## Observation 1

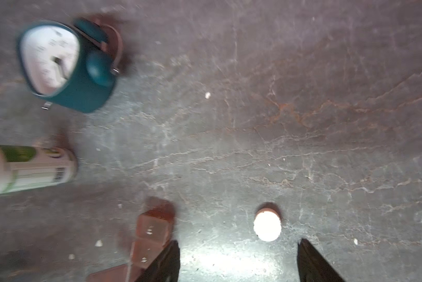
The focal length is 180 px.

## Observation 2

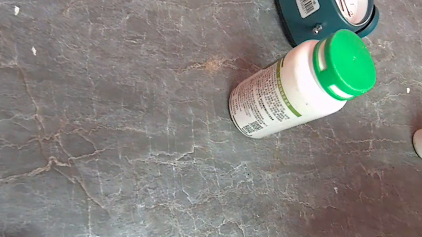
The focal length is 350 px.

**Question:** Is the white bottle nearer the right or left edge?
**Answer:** right

